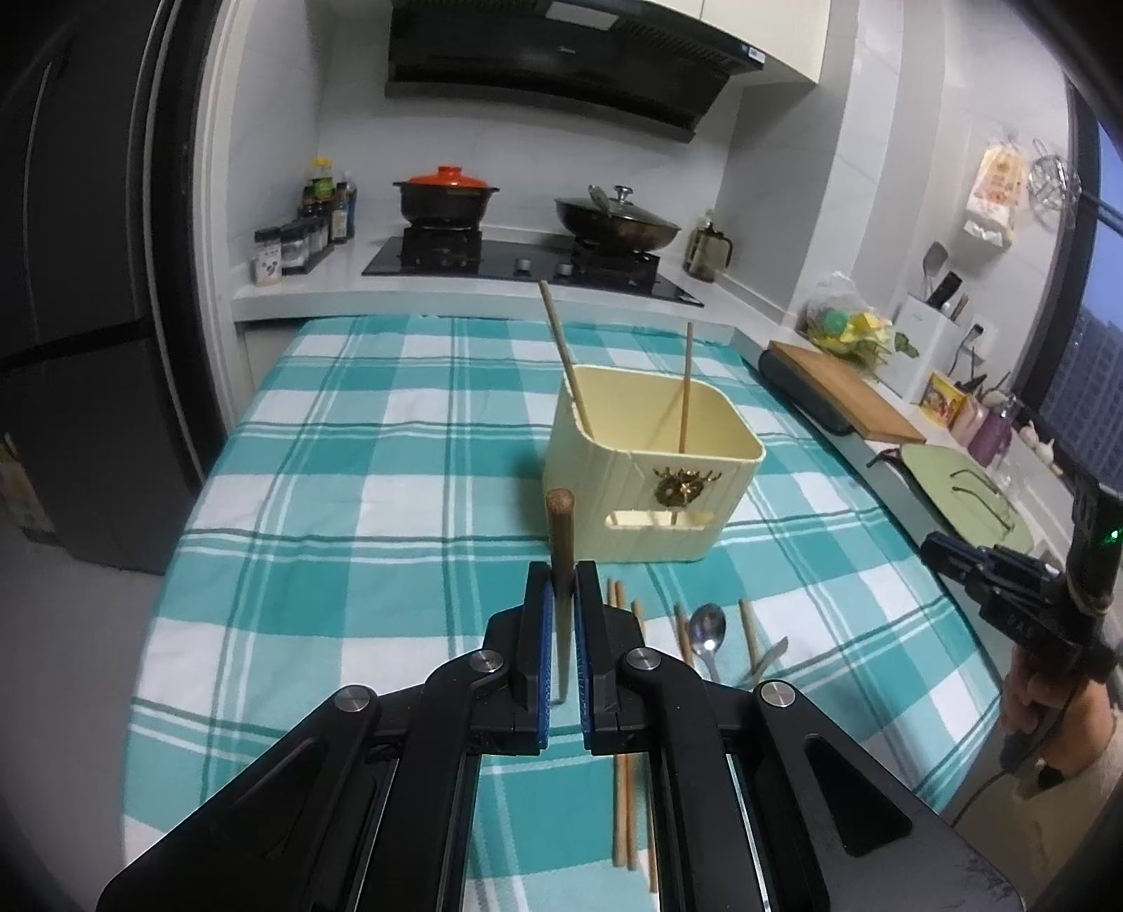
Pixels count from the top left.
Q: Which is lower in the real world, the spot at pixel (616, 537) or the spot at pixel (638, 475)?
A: The spot at pixel (616, 537)
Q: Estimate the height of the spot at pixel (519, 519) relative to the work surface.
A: 0 mm
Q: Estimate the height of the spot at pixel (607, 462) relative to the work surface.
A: 111 mm
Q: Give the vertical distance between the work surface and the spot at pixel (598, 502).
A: 73 mm
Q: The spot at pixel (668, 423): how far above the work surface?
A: 74 mm
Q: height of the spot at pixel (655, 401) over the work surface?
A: 95 mm
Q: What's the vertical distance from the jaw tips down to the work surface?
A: 179 mm
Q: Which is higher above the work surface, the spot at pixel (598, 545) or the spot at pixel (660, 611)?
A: The spot at pixel (598, 545)
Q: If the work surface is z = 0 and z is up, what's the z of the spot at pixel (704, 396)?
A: 111 mm
